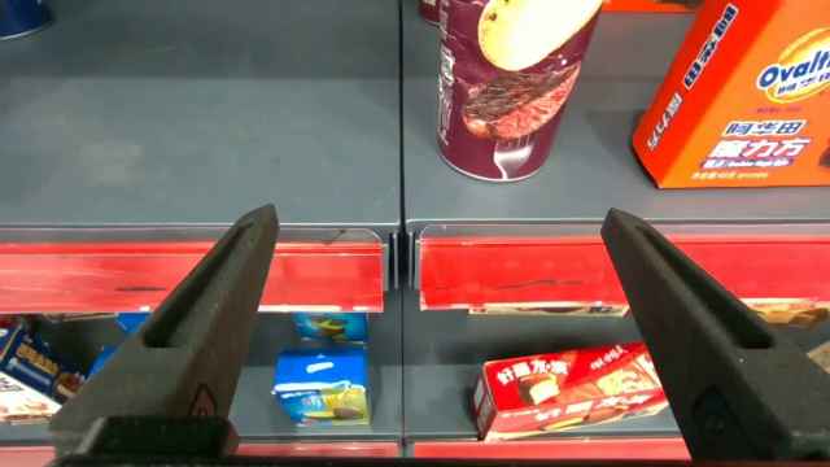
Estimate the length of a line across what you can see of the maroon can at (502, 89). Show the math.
True span: about 6.2 cm
Opposite edges: (441, 88), (569, 91)
Span in pixels = sqrt((569 - 441)^2 + (91 - 88)^2) = 128 px
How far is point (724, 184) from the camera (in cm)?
23.0
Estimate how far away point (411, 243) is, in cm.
22.2
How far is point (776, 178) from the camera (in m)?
0.228
